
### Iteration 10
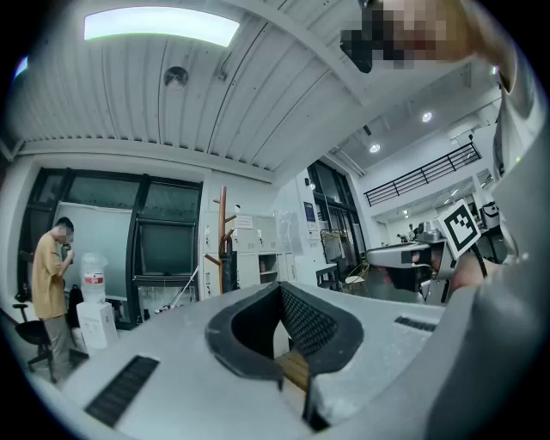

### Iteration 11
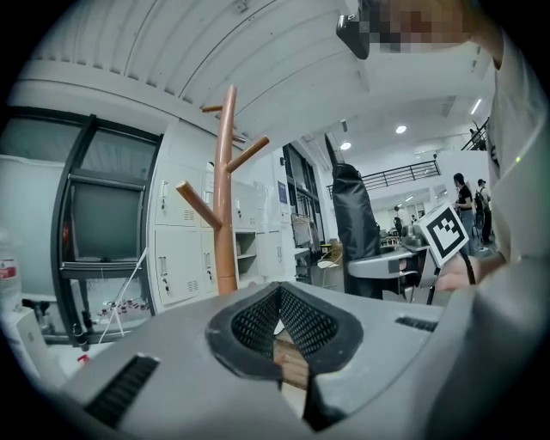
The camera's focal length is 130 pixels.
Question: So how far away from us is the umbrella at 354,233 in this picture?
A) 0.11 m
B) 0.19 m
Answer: B

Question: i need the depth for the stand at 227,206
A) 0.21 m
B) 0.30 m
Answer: A

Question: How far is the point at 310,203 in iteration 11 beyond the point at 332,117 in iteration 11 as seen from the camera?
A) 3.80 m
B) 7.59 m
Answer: A

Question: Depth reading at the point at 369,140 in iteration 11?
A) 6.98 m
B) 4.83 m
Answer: B

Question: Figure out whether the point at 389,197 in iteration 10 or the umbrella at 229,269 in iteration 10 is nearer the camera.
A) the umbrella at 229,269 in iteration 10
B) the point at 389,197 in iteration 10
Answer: A

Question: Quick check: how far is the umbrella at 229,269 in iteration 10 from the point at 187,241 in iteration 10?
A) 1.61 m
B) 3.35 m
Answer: A

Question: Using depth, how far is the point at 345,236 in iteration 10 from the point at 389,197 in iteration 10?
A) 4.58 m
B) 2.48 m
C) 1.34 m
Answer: A

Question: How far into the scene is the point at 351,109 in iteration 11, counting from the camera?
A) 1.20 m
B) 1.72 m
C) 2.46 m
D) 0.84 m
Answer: A

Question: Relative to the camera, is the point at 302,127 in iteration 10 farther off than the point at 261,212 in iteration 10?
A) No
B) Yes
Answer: A

